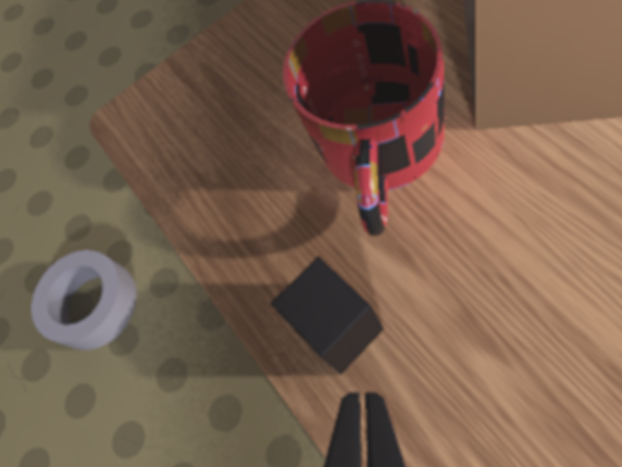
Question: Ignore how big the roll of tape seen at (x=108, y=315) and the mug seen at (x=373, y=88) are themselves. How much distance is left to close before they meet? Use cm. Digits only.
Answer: 12

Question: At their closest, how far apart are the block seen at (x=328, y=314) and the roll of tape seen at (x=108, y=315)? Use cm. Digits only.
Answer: 9

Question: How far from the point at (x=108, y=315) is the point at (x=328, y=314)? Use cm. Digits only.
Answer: 12

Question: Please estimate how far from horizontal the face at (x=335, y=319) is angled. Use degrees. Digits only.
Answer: 0

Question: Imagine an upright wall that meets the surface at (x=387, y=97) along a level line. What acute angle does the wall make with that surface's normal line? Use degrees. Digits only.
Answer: 0

